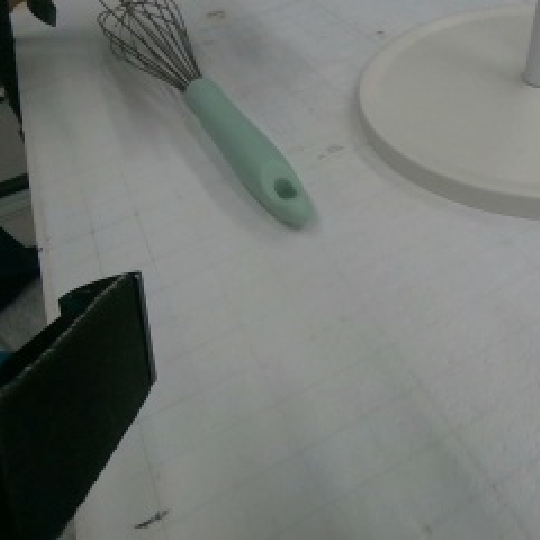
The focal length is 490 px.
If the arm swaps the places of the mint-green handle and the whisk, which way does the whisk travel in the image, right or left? right
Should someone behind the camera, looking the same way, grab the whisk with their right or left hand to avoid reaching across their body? left
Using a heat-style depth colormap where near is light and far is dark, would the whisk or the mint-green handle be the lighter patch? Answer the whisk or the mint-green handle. the mint-green handle
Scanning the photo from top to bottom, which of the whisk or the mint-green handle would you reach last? the mint-green handle
